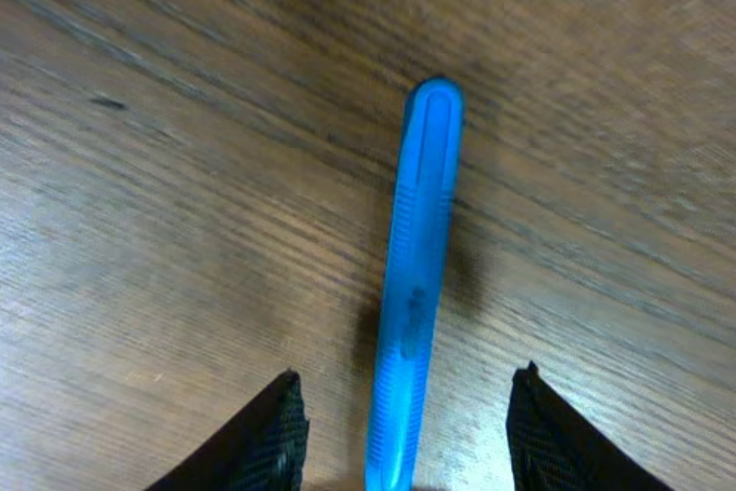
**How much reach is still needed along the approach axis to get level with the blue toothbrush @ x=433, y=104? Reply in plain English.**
Counting only the direction the gripper points, the blue toothbrush @ x=433, y=104 is ahead of the jaw tips by 19 mm.

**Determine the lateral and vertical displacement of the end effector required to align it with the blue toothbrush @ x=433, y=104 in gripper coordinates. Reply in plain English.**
The in-plane displacement from the gripper axis to the blue toothbrush @ x=433, y=104 amounts to 5 mm right and 53 mm up.

